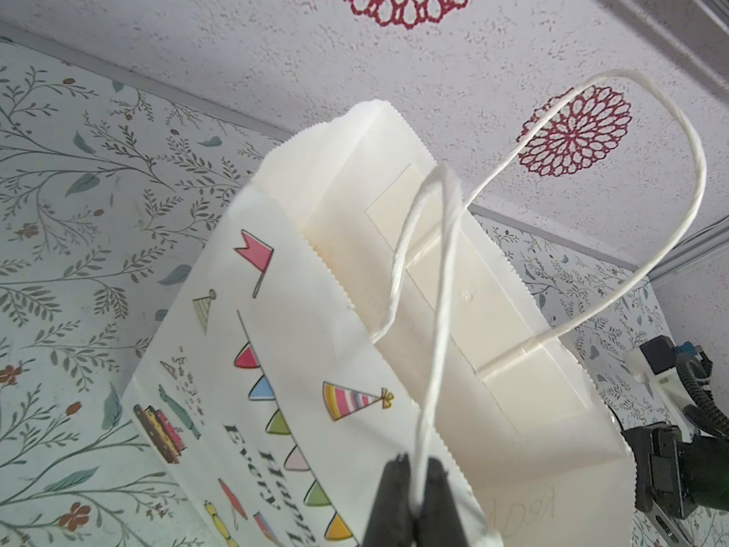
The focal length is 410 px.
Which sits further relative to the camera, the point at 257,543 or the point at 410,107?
the point at 410,107

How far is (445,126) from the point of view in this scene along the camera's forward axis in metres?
0.581

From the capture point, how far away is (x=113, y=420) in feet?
1.131

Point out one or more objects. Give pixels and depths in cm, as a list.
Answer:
- white paper bag (305,374): 15.9 cm

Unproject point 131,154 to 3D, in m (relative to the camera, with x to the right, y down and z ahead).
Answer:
(-0.236, -0.116, 0.449)

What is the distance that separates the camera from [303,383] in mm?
161

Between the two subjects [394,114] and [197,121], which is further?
[197,121]

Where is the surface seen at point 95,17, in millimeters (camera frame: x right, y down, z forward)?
(-286, -260, 464)

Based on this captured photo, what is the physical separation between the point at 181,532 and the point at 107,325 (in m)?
0.165

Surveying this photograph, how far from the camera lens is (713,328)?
765 mm

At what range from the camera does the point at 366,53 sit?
1.613 feet

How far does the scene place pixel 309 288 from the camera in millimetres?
148

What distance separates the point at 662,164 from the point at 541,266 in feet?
0.871

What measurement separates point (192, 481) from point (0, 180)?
297 mm

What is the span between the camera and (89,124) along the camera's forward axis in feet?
1.456

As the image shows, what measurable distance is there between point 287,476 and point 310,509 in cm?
1.6

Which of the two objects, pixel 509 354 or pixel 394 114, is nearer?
pixel 394 114

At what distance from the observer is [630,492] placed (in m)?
0.198
